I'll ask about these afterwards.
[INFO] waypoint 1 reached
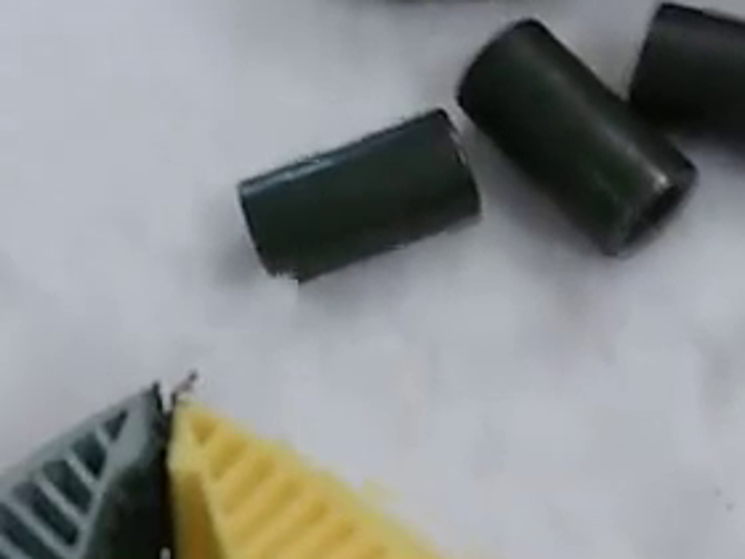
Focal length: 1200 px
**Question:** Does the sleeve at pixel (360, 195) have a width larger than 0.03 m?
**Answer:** no

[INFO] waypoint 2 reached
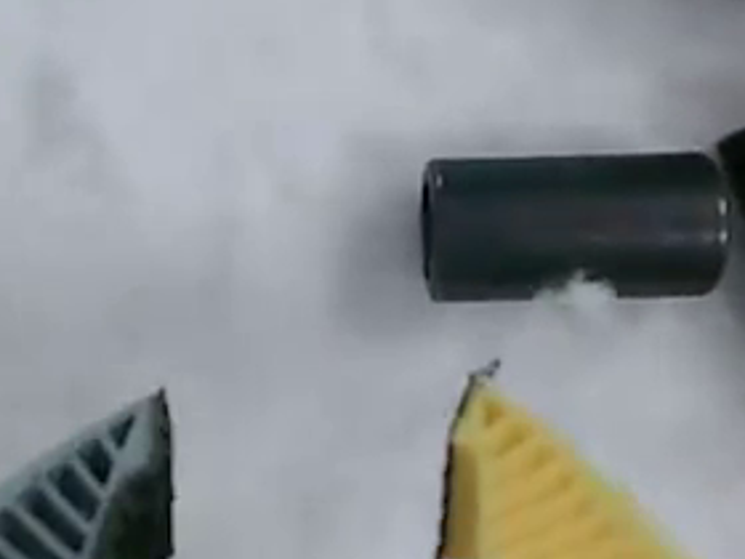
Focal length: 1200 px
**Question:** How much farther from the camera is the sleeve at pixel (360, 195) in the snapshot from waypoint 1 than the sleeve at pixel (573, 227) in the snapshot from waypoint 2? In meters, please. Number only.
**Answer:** 0.04

